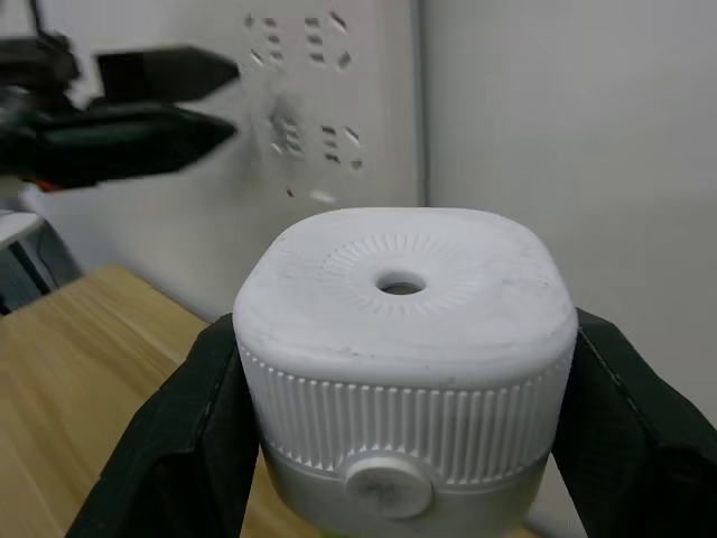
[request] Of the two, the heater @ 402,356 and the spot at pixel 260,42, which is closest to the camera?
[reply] The heater @ 402,356.
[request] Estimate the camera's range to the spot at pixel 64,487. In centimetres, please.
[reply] 32.1cm.
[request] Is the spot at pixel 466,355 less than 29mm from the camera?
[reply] Nope.
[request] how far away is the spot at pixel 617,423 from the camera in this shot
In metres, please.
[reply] 0.064m.
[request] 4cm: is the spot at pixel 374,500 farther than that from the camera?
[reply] Yep.
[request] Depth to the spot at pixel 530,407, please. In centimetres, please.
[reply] 6.2cm.
